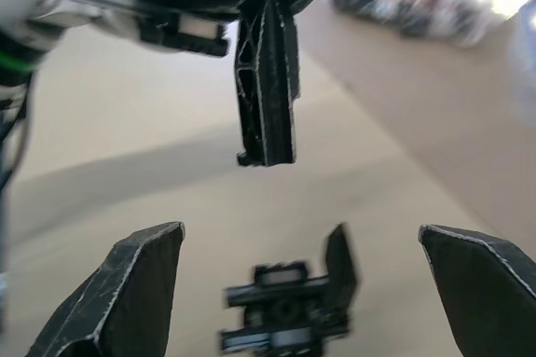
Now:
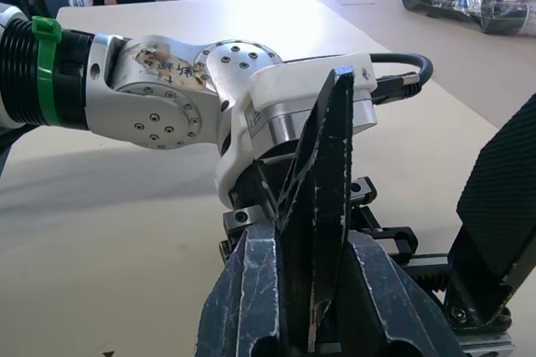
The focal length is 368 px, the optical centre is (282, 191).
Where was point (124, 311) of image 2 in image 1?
hidden
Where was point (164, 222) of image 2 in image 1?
hidden
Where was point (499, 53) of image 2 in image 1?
[409, 59]
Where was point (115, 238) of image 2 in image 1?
hidden
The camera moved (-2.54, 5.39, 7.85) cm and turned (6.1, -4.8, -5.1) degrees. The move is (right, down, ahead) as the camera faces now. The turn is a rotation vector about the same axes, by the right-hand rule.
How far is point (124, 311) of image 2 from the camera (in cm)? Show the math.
In image 1: hidden, so can't triangulate
Estimated depth ≈ 18.7 cm
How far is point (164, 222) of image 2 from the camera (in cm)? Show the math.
In image 1: hidden, so can't triangulate
Estimated depth ≈ 23.7 cm
